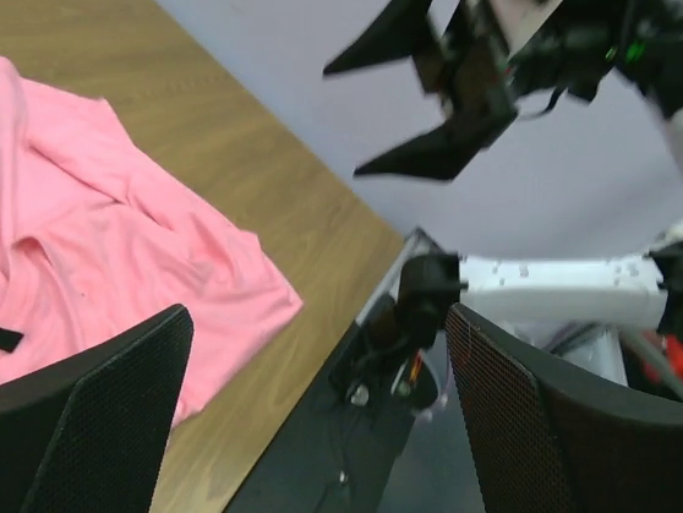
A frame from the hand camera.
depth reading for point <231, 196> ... 24 inches
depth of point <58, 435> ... 3 inches
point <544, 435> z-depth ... 3 inches
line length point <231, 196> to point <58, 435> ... 22 inches
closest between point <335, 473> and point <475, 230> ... point <335, 473>
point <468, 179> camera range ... 31 inches
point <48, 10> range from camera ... 24 inches
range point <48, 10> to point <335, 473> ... 26 inches
